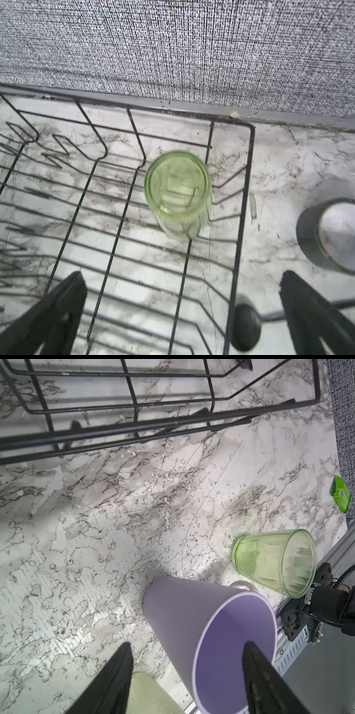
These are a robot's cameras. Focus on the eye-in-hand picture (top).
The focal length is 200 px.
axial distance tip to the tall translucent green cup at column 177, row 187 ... 8.7 centimeters
